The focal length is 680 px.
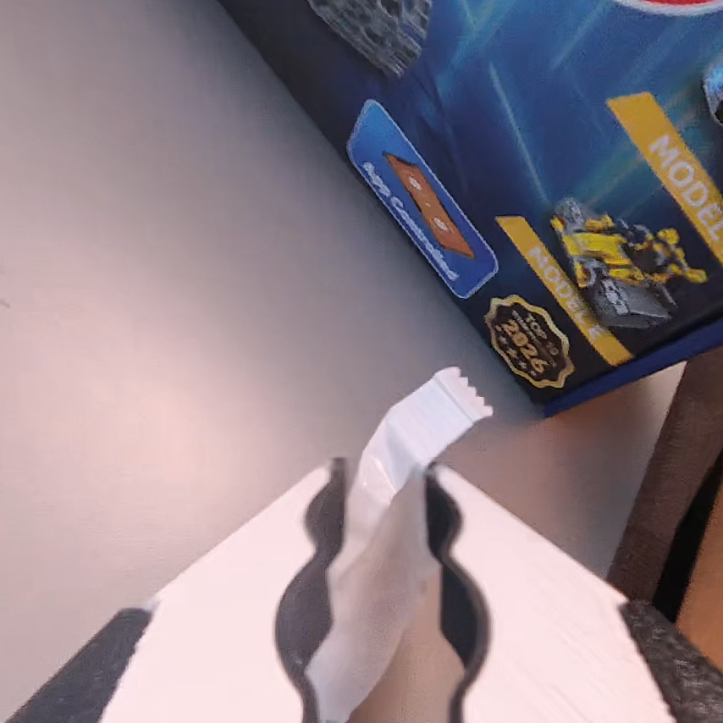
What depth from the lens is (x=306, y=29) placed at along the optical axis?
198 mm

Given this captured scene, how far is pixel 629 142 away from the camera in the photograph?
145 mm

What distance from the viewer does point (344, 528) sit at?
0.141 meters

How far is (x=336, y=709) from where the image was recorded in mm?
156

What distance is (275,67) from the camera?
22.0 cm

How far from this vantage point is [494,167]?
6.82 inches

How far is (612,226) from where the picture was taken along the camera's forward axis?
15.7cm

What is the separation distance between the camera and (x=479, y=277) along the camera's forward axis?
0.655 feet

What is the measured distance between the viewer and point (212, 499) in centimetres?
17.2
